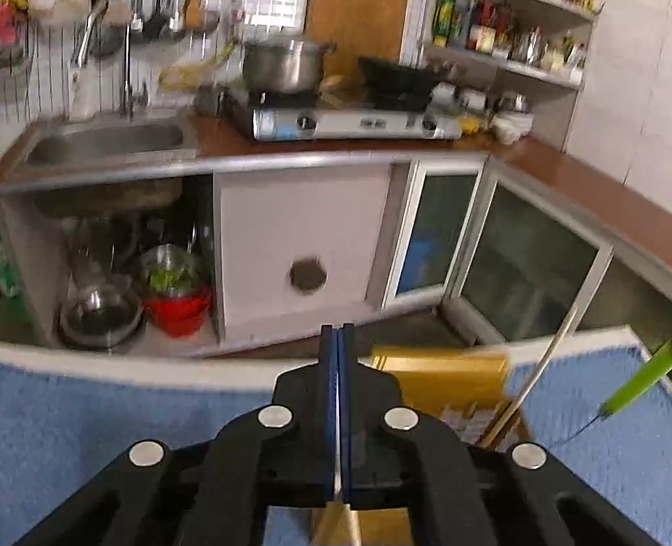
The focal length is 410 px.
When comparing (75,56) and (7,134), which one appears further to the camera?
(7,134)

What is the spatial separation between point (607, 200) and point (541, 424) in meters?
1.036

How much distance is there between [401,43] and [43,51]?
1.429 meters

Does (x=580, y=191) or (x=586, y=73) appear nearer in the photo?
(x=580, y=191)

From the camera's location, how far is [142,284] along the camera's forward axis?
1.194 meters

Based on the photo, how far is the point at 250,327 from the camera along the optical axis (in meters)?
1.360

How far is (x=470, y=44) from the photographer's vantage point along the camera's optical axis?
1.436 meters

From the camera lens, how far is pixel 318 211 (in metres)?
1.219

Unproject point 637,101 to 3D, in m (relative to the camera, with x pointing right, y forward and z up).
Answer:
(1.209, 1.196, 0.652)

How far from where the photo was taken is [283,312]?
1421 mm

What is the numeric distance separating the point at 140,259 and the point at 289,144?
61.8 centimetres

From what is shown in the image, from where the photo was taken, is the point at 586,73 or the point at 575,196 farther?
the point at 586,73

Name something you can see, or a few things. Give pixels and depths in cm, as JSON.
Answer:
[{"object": "blue towel", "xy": [38, 445], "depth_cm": 30.5}, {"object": "fork", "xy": [637, 382], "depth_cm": 16.3}, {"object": "open yellow box", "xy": [442, 378], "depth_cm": 27.5}]

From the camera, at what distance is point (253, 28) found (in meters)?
1.261

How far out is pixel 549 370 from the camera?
504 millimetres

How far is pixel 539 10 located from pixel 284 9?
1136 mm

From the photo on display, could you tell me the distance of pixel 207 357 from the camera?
4.189 feet

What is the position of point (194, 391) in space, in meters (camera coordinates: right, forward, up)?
(-0.151, 0.410, -0.129)
